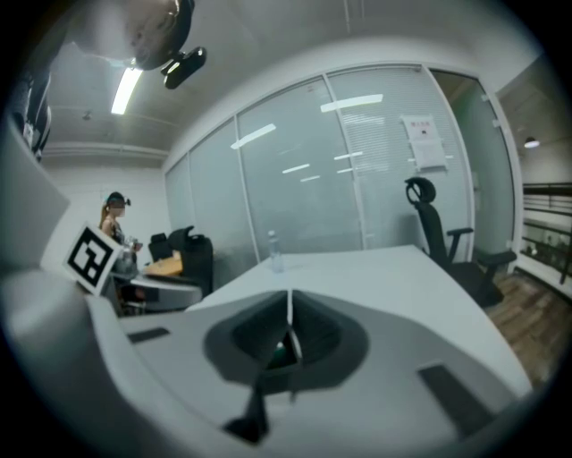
Prompt: how far the spot at pixel (260, 240) from the spot at pixel (363, 256)
Measure in feet. Round it. Just the number.
Response: 3

Prompt: Depth reading at the spot at pixel (335, 167) (feet)? Round it. Just the number.
Response: 3

Prompt: What's the as-the-crow-flies distance from the spot at pixel (301, 249) to the spot at pixel (209, 173) (feet)? Round it. Just the number.
Response: 5

Prompt: Any idea how far the spot at pixel (222, 263) is from the spot at pixel (353, 277) (feet)? Round it. Just the number.
Response: 6

Prompt: Looking at this photo, is the spot at pixel (301, 249) farther from the camera than the spot at pixel (353, 277)?
Response: yep

Prompt: How much distance separates the camera from the spot at pixel (209, 173) (feet)? Round it. Just the number.
Response: 5

Prompt: delta depth the spot at pixel (222, 263) vs the spot at pixel (260, 240) (feet)? Round it. Just the number.
Response: 1

